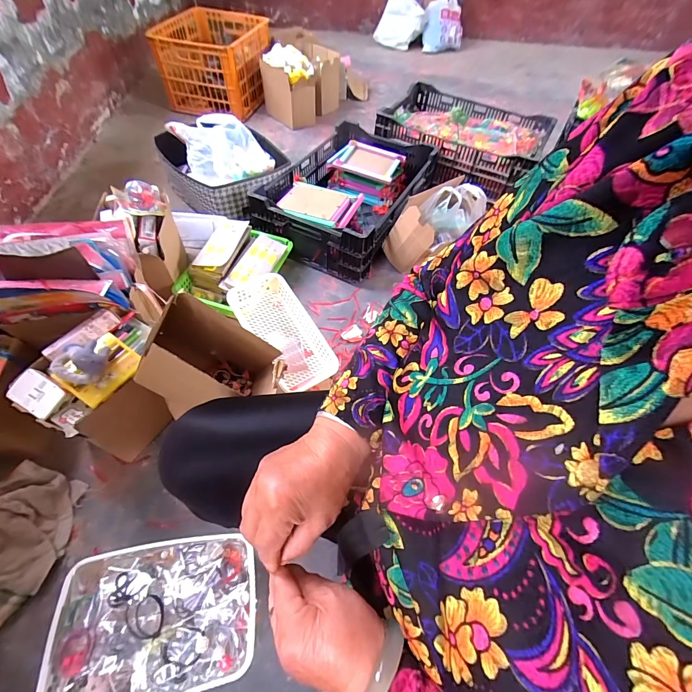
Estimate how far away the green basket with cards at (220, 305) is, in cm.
99.7
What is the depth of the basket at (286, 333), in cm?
74.6
